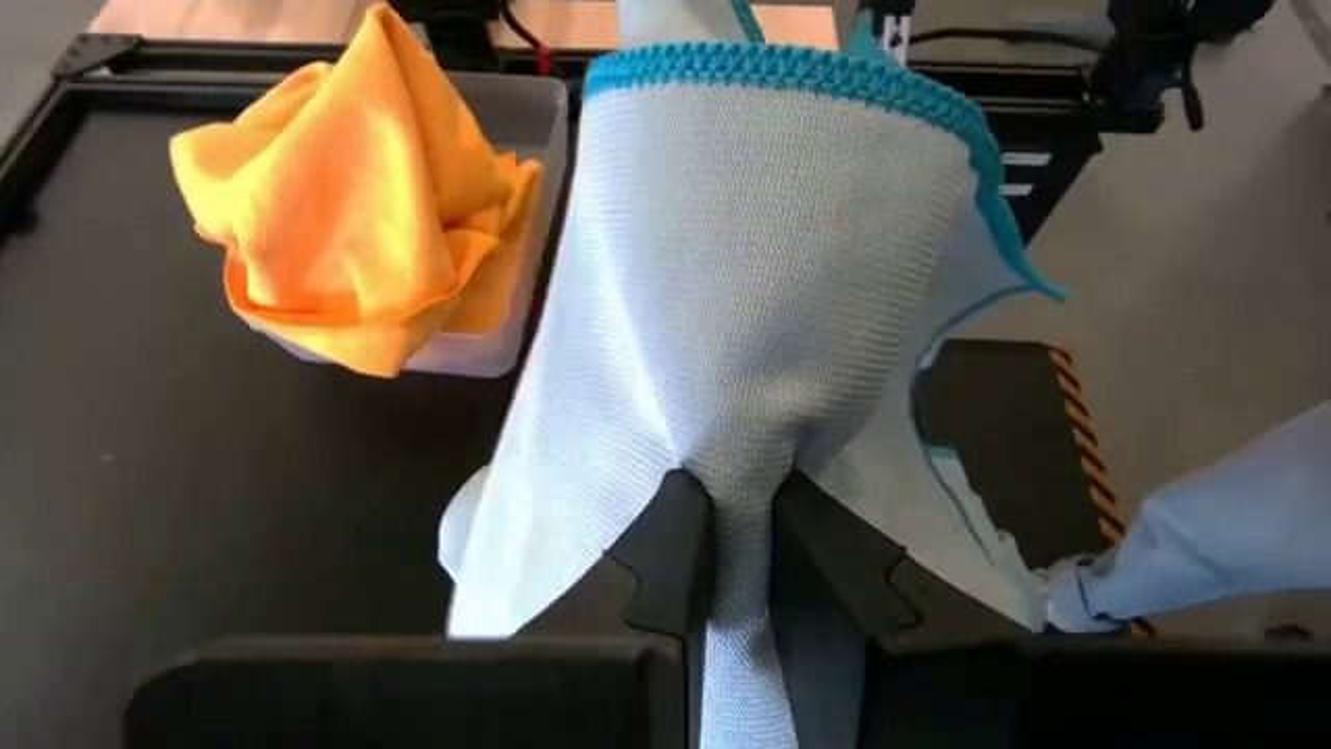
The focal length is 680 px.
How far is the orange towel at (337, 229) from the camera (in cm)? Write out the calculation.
True size ≈ 19.4 cm
Opposite edges: (229, 301), (481, 135)
Apparent size = sqrt((481 - 229)^2 + (301 - 135)^2) = 302 px
Depth = focal length * true size / apparent size = 680 * 19.4 / 302 = 43.7 cm
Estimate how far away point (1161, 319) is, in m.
1.625
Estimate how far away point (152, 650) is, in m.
0.397
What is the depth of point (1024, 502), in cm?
133.2
